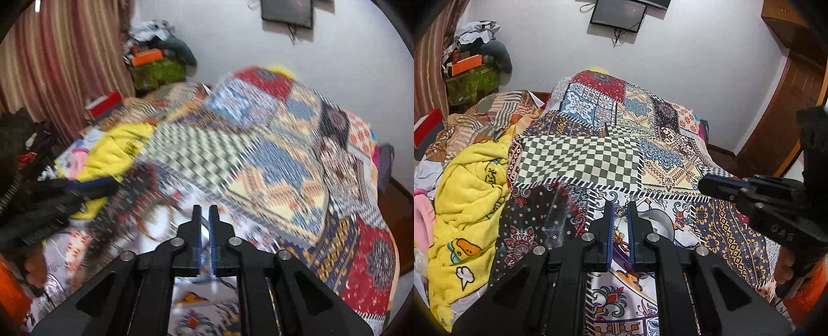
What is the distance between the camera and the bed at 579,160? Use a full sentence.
Looking through the camera, the bed at 579,160 is about 270 mm away.
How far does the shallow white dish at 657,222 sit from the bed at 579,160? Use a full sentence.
Measured point to point, the bed at 579,160 and the shallow white dish at 657,222 are 164 mm apart.
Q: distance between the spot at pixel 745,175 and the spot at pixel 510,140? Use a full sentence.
The 3D distance between the spot at pixel 745,175 and the spot at pixel 510,140 comes to 2362 mm.
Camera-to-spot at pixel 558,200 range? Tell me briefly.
The spot at pixel 558,200 sits 220 mm from the camera.
